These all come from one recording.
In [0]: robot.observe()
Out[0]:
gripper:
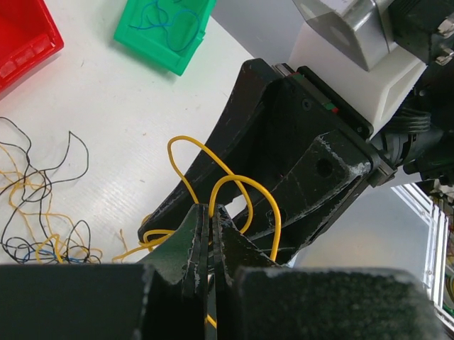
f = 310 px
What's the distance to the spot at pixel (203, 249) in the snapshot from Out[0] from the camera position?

3.6 inches

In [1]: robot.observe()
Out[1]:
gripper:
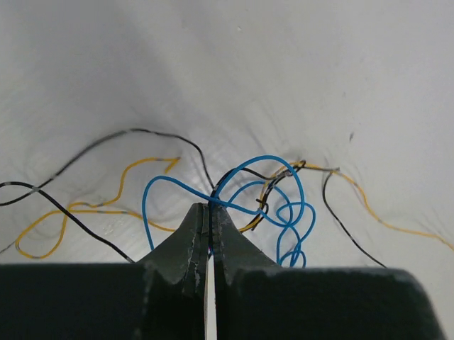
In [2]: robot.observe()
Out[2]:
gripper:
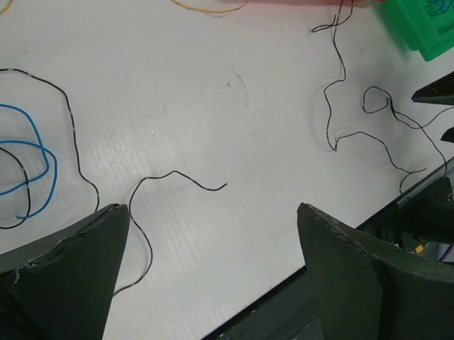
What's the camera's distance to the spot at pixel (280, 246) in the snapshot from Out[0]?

6.9 inches

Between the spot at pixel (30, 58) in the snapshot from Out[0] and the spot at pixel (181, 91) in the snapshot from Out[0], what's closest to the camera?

the spot at pixel (30, 58) in the snapshot from Out[0]

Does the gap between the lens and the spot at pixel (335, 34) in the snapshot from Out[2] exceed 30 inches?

no

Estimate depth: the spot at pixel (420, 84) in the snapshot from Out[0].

6.7 inches

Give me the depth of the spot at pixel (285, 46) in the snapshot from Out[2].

14.5 inches

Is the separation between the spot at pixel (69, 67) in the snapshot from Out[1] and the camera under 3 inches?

no

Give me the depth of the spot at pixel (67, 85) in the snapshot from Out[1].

6.1 inches

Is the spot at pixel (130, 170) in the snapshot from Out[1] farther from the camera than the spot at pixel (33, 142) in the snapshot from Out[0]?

no

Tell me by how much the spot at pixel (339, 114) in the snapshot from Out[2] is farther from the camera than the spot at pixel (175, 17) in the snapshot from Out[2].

4.5 inches

